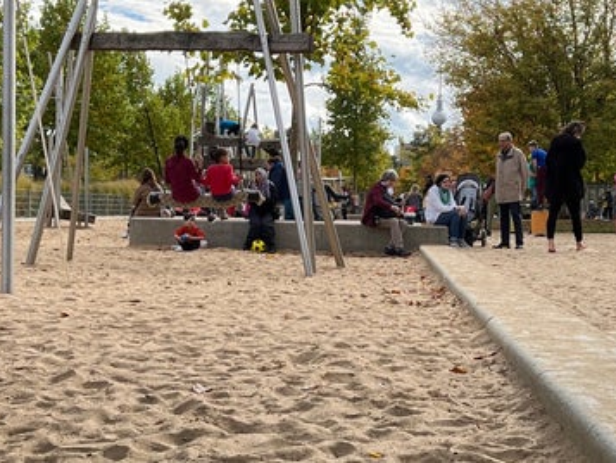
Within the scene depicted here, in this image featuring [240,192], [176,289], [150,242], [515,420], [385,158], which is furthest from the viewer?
[385,158]

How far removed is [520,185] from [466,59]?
19.7 meters

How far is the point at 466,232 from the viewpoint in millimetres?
16742

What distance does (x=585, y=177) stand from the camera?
129 feet

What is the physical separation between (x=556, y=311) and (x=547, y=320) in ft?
1.51

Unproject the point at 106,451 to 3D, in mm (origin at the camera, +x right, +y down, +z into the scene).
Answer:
(-643, 700, 3482)

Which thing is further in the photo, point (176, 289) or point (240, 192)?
point (240, 192)

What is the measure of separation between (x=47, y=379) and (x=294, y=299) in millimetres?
3667

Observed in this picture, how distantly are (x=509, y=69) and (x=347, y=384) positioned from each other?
29564 mm

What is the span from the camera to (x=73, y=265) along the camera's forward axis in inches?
454

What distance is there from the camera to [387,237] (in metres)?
15.4

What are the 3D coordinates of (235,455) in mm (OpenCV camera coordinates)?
(-230, 709, 3485)

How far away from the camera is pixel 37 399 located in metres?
4.19

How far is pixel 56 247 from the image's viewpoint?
49.5 feet

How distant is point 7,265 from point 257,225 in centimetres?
748

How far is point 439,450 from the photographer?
142 inches

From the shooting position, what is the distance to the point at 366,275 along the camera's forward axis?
1112cm

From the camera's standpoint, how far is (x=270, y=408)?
417cm

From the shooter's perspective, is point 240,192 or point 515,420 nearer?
point 515,420

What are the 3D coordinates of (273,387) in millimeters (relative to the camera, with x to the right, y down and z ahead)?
(-143, 646, 4545)

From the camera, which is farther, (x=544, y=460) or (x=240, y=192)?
(x=240, y=192)

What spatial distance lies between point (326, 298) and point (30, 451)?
199 inches

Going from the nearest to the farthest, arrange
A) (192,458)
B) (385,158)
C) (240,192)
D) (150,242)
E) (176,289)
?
(192,458), (176,289), (240,192), (150,242), (385,158)
